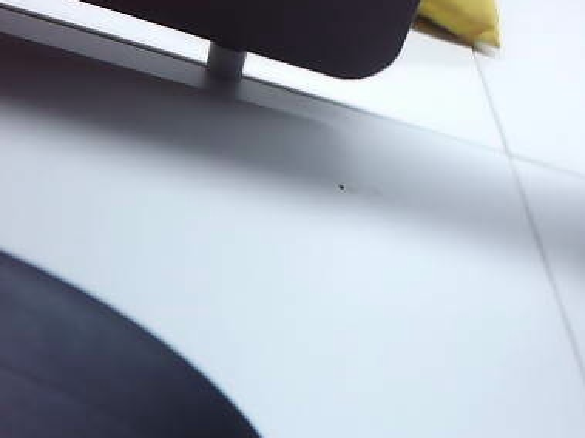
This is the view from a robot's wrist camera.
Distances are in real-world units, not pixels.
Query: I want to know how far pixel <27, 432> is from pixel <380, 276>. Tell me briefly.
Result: The distance from pixel <27, 432> to pixel <380, 276> is 27.9 centimetres.
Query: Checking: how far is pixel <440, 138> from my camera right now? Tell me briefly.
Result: Pixel <440, 138> has a depth from the camera of 47.8 centimetres.
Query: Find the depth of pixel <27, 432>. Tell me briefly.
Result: The camera is separated from pixel <27, 432> by 6.9 centimetres.
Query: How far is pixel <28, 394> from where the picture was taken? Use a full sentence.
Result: From where the picture was taken, pixel <28, 394> is about 7.2 centimetres away.
